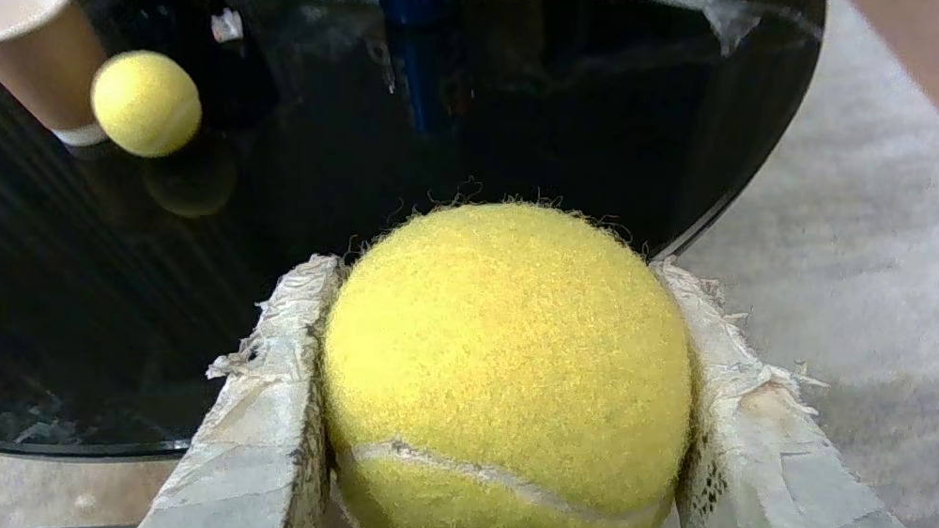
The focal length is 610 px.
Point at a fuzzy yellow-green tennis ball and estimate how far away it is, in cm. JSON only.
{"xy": [146, 104], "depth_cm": 38.6}
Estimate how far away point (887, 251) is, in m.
0.812
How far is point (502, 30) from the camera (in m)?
0.462
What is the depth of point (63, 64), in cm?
39.5
